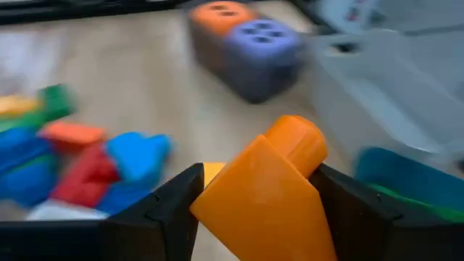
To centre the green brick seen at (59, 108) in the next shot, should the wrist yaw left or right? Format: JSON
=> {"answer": "left"}
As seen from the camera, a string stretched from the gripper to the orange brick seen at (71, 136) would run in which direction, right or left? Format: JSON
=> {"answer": "left"}
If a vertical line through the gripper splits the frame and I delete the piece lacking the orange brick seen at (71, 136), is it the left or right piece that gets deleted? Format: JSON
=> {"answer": "right"}
